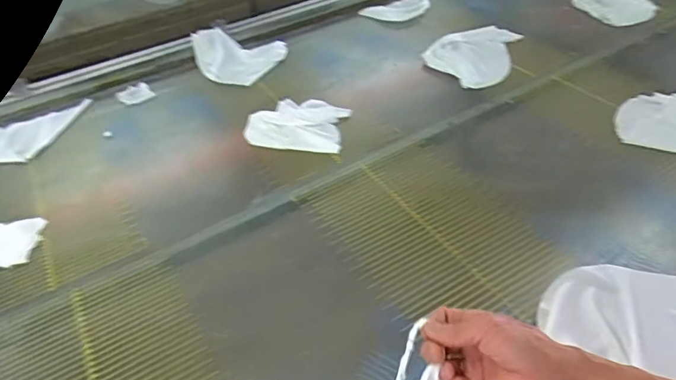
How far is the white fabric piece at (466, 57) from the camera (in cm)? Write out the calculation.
Edges: (421, 56), (523, 36)
Real size ≈ 23.3 cm
Size in the image = √((523 − 421)² + (56 − 36)²) = 104 px
Focal length ≈ 470 px
Depth = focal length × real size ÷ size in the image = 470 × 23.3 ÷ 104 = 105.3 cm
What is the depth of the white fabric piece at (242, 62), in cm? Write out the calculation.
Edges: (190, 36), (286, 56)
Real size ≈ 23.4 cm
Size in the image = √((286 − 190)² + (56 − 36)²) = 98 px
Depth = focal length × real size ÷ size in the image = 470 × 23.4 ÷ 98 = 112.2 cm
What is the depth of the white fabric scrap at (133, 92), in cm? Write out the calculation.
Edges: (119, 101), (150, 88)
Real size ≈ 7.7 cm
Size in the image = √((150 − 119)² + (101 − 88)²) = 34 px
Depth = focal length × real size ÷ size in the image = 470 × 7.7 ÷ 34 = 106.4 cm
